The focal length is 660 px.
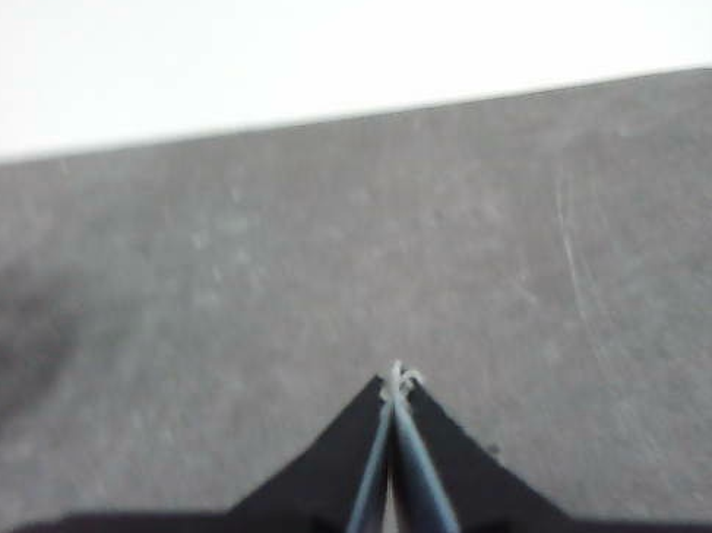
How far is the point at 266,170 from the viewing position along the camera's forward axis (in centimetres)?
63.6

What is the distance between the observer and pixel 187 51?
69.9 cm

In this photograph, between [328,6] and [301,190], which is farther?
[328,6]

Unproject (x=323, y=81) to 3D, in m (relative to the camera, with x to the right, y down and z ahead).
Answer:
(-0.034, -0.200, 0.713)

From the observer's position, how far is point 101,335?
426 millimetres

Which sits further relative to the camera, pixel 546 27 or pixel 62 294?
pixel 546 27

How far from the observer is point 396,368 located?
0.331 m

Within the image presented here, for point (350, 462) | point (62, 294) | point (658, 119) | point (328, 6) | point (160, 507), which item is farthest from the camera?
point (328, 6)

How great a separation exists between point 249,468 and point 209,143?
1.598ft

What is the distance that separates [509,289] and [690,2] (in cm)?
46.7

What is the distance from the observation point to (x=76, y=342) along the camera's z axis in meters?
0.423

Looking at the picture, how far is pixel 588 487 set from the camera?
269 mm

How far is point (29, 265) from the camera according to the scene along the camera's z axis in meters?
0.527

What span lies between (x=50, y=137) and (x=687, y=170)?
0.646 metres

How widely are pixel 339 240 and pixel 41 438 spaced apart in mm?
229

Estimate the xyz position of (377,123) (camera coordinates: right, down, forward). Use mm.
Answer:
(24, -155, 710)

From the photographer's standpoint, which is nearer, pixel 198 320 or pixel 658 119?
pixel 198 320

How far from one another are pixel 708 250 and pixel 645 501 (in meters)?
0.205

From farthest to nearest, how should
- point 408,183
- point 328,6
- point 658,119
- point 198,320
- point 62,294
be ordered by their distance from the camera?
point 328,6 > point 658,119 > point 408,183 > point 62,294 > point 198,320

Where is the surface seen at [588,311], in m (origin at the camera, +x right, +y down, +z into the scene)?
(0.132, 0.026, 0.368)

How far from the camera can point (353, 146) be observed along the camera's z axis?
2.157 ft

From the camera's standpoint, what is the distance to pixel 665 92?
66.6 cm

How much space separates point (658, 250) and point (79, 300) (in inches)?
15.24
